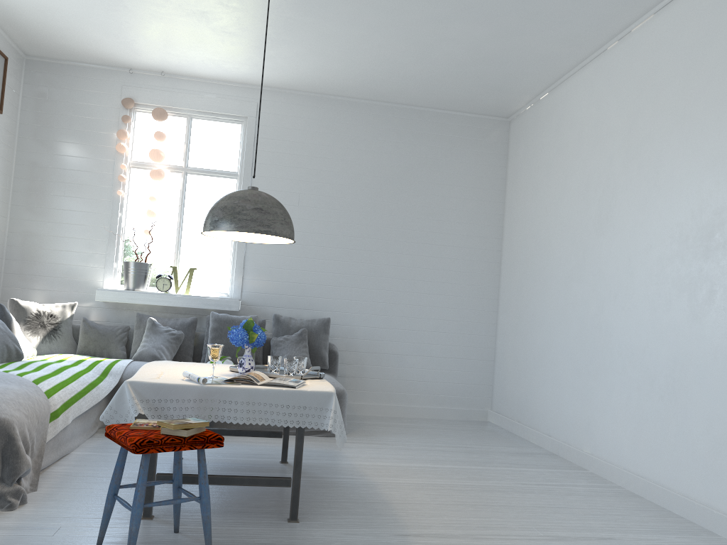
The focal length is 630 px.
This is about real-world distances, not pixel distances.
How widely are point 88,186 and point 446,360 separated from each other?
450 centimetres

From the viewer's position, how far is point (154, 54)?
257 inches

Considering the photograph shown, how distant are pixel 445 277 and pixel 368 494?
152 inches

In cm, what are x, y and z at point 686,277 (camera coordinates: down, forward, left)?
(-4, 428, -219)

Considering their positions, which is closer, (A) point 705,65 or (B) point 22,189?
(A) point 705,65

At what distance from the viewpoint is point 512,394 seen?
22.9 ft

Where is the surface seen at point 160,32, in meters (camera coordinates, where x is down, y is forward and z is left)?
(-2.39, 5.98, 1.93)

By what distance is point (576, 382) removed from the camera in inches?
221

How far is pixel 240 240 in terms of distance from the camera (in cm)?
431

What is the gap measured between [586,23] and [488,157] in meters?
2.57

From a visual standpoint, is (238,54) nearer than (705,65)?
No

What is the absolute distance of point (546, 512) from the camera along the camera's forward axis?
13.0 feet

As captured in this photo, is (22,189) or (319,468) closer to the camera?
(319,468)

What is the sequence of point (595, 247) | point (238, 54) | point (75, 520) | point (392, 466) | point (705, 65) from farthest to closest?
point (238, 54) > point (595, 247) > point (392, 466) > point (705, 65) > point (75, 520)

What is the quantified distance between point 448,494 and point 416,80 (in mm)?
4362

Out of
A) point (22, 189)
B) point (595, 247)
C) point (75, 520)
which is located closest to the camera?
point (75, 520)

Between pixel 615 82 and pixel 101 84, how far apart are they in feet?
17.4

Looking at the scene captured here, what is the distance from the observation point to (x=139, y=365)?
5848 mm

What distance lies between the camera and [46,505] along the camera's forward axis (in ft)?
11.1

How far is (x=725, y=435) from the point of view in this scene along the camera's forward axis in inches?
150

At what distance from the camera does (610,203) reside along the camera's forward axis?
5.29 m

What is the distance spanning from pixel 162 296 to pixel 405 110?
353 centimetres

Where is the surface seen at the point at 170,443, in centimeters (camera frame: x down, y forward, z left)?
(69, 271, 83)
